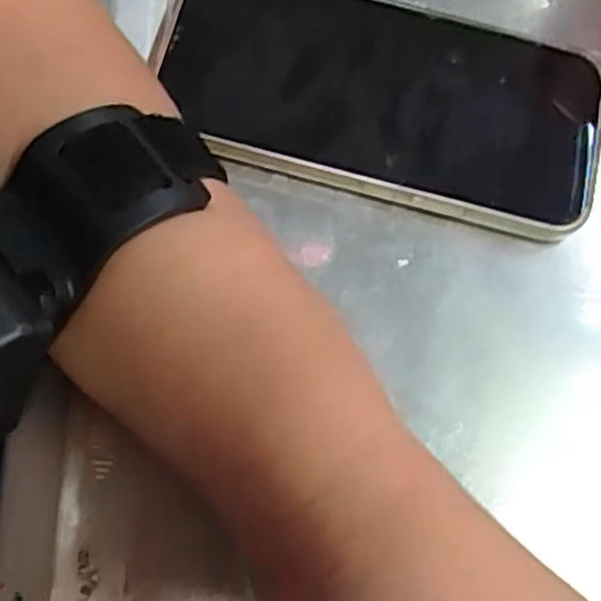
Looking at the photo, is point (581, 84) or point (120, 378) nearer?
point (120, 378)

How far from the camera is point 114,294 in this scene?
0.173m

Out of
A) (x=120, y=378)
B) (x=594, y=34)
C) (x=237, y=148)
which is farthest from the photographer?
(x=594, y=34)

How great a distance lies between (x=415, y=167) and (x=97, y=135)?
120 mm

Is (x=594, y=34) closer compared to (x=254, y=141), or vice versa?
(x=254, y=141)

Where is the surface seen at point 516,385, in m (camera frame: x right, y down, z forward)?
(0.073, 0.028, 0.257)

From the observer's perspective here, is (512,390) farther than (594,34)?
No

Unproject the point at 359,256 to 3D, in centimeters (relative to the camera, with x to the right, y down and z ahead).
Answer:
(2.0, -1.5, 25.9)

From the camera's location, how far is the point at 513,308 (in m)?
0.259

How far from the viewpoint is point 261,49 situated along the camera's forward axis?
0.861 feet

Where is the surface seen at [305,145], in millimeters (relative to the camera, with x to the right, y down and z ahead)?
(2, -53, 253)

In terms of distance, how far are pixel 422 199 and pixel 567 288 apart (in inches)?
2.34

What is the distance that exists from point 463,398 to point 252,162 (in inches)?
4.23

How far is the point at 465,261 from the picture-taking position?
262 millimetres

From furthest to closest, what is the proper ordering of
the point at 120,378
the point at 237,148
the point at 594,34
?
1. the point at 594,34
2. the point at 237,148
3. the point at 120,378

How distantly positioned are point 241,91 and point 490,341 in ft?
0.396

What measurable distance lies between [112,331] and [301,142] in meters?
0.109

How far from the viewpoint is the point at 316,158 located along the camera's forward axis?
25.4cm

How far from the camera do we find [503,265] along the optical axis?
262 mm

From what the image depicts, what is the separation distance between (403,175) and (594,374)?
9.5 centimetres

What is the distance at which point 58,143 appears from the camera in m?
0.178

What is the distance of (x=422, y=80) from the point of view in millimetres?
269

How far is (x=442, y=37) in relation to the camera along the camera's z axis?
27.7 cm
